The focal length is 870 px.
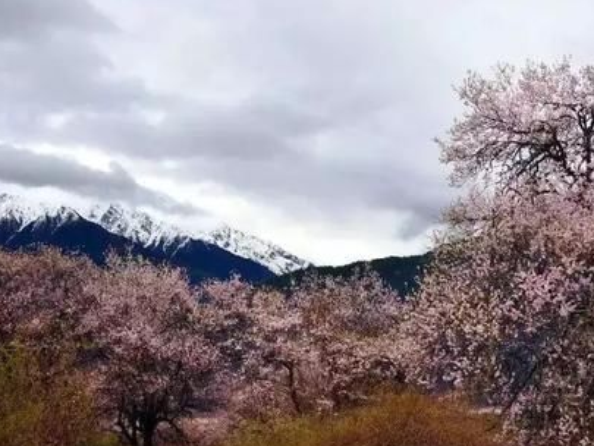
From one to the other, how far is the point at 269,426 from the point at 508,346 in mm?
7028

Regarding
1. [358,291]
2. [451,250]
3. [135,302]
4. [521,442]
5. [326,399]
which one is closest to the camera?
[521,442]

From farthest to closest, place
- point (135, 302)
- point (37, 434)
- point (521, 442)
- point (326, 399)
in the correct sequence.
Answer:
point (135, 302) → point (326, 399) → point (521, 442) → point (37, 434)

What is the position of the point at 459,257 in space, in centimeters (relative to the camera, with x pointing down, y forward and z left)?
(81, 2073, -386)

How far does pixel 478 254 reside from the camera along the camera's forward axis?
18995 millimetres

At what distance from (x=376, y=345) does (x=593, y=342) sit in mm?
17088

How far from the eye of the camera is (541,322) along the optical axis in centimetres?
1698

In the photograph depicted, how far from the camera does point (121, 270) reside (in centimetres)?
6056

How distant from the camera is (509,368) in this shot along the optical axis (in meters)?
17.8

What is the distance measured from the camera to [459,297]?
1839 cm

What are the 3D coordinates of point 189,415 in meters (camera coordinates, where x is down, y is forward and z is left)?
(9.31, 42.15, 5.18)

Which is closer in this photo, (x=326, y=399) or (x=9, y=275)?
(x=326, y=399)

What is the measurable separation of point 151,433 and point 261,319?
771 cm

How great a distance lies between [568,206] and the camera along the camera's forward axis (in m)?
17.8

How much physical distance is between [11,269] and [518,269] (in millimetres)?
49959

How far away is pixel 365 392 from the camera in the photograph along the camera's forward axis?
32299 millimetres

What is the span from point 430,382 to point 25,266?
157ft

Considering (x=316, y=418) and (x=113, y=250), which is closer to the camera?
(x=316, y=418)

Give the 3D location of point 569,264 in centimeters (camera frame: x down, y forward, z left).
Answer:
(79, 1664, -518)

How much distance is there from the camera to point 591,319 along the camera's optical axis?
650 inches

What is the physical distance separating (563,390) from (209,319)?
102 ft

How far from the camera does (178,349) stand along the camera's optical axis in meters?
39.4
